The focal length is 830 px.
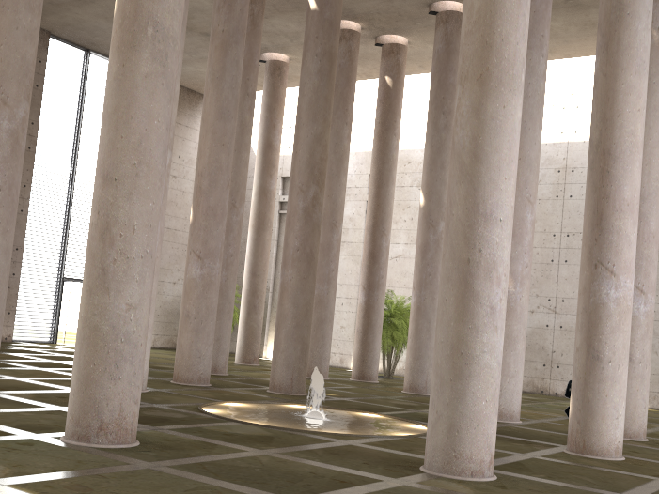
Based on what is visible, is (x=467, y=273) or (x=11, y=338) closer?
(x=467, y=273)

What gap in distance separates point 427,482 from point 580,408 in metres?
4.51

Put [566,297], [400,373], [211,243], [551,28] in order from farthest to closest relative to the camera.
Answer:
[400,373]
[566,297]
[551,28]
[211,243]

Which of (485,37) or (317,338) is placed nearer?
(485,37)

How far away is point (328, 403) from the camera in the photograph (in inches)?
660

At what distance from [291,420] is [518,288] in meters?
5.88

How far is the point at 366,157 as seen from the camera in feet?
104

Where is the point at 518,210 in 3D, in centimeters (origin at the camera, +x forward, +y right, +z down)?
(1687, 380, -73)

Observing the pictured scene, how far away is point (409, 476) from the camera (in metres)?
9.17

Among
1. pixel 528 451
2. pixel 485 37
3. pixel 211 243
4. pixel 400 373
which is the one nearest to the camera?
pixel 485 37

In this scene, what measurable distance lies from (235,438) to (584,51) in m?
19.0

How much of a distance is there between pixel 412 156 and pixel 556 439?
17.7 m

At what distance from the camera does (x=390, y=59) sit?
2551 centimetres

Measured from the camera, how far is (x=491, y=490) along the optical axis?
8.81 metres

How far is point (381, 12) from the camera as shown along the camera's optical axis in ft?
78.0

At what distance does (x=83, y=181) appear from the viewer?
2975cm

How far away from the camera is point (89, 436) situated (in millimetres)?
9079

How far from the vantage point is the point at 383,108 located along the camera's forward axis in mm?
25401

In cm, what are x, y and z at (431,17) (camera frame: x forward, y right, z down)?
(2377, 287, -650)

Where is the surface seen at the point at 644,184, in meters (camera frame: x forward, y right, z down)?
(15.87, 5.94, -1.18)

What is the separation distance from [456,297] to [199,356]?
946cm

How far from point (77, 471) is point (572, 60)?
24.2 meters

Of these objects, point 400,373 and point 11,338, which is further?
point 400,373
